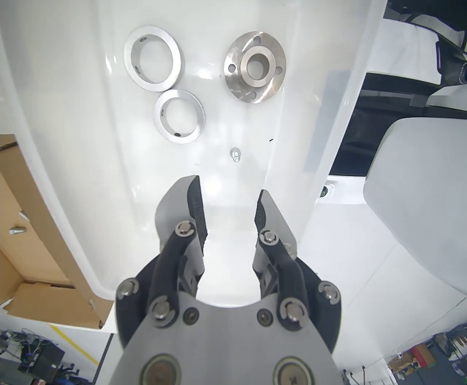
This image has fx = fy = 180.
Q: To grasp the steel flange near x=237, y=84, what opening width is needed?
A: Looks like 6 cm.
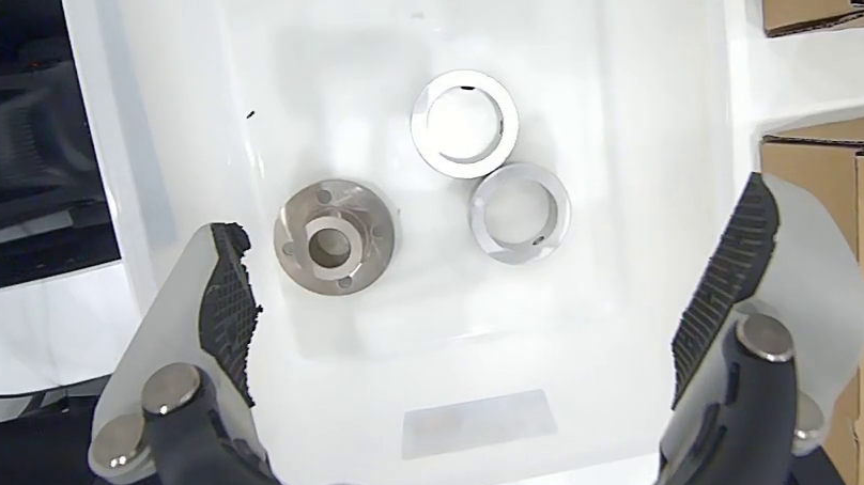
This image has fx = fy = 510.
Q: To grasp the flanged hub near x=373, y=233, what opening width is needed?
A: Looks like 6 cm.
